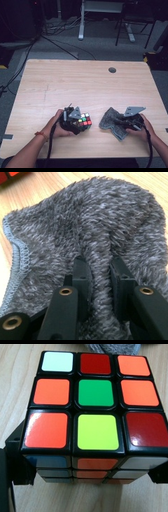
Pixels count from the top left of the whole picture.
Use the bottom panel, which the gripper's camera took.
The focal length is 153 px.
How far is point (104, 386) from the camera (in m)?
0.077
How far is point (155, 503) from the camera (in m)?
0.107
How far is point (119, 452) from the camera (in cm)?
6.1
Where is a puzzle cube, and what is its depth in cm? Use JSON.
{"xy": [96, 404], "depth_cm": 7.2}
